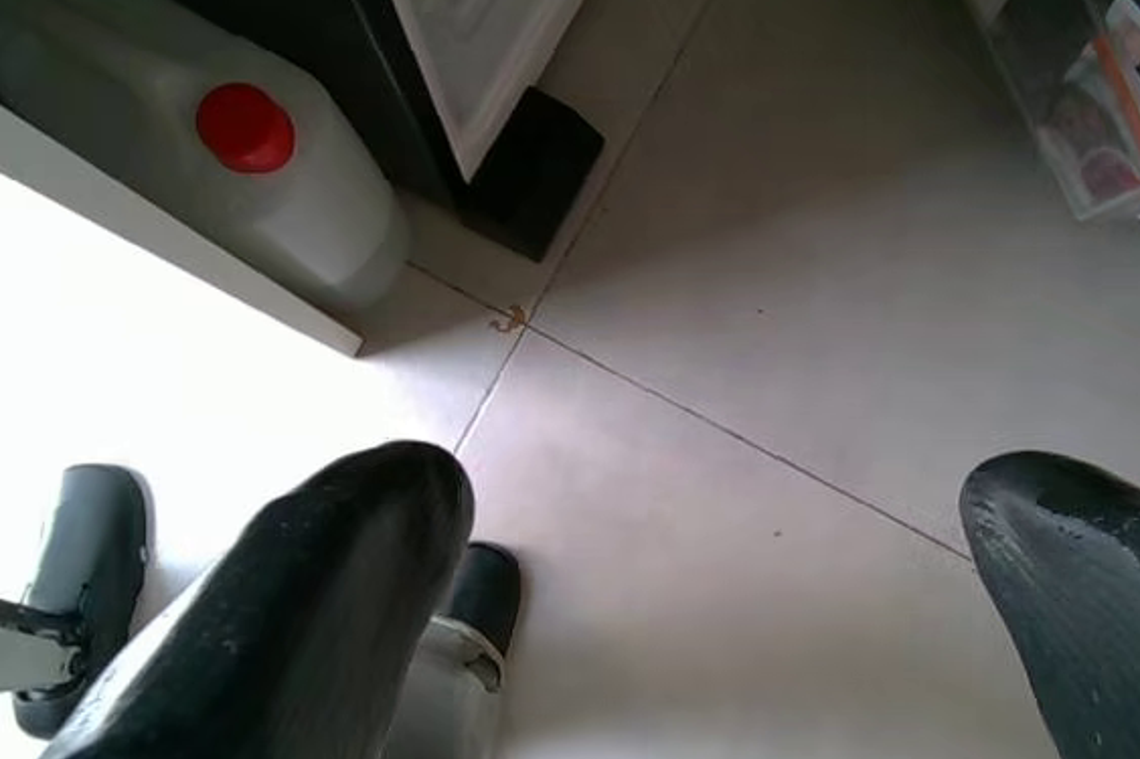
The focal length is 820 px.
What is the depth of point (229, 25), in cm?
38.8
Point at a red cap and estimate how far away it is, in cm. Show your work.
Position in the image: (246, 126)
Opposite edges: (197, 128), (294, 128)
Size in the image = 294 − 197 = 97 px
Physical size ≈ 4.5 cm
Distance = focal length × physical size ÷ size in the image = 820 × 4.5 ÷ 97 = 38.0 cm
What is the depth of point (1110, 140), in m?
0.570
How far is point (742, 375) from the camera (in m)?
0.633
